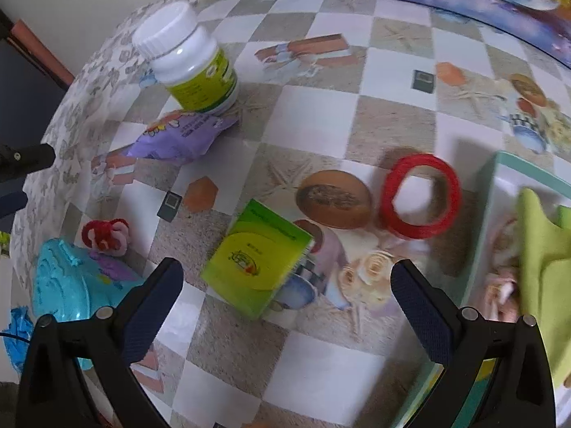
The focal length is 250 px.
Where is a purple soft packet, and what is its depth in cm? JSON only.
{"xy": [183, 141], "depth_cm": 16.9}
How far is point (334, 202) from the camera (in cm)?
16.6
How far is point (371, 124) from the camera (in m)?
0.18
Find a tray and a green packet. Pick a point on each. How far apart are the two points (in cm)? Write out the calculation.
Tray: at (483, 221), depth ~ 10.8 cm
Green packet: at (258, 258), depth ~ 14.1 cm
Offset across the image ~ 13.0 cm
Depth offset = 14.1 - 10.8 = 3.3 cm
Distance = sqrt(offset across the image**2 + depth offset**2) = sqrt(13.0**2 + 3.3**2) = 13.4 cm
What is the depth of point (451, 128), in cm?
16.0
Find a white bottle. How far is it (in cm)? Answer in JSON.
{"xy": [189, 71], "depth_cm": 15.8}
